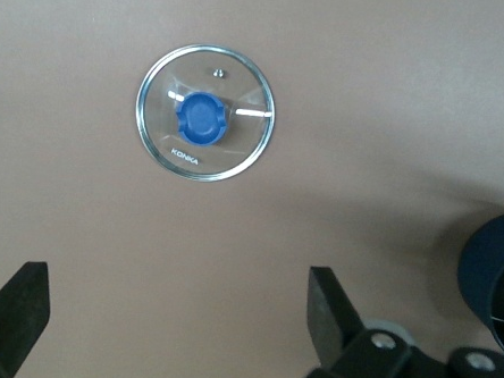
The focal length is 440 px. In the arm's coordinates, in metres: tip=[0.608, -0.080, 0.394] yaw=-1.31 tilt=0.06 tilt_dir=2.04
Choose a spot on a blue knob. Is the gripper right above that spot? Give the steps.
Blue knob: pixel (201, 111)
Spot straight below the gripper: (218, 142)
Error right in the image ~ -0.017 m
Error up in the image ~ 0.043 m
Image right, in the arm's axes = (cos(yaw), sin(yaw)) = (cos(-1.31), sin(-1.31)) = (0.258, -0.966)
Image up, in the arm's axes = (-sin(yaw), cos(yaw)) = (0.966, 0.258)
Move = error right * image right + error up * image up = -0.017 * (0.258, -0.966) + 0.043 * (0.966, 0.258) = (0.037, 0.028) m
Target = tip + move = (0.608, -0.080) + (0.037, 0.028) = (0.645, -0.052) m
Distance to move = sqrt(0.037**2 + 0.028**2) = 0.046 m
Lined up (within 0.02 m)? 0.046 >= 0.02, so no
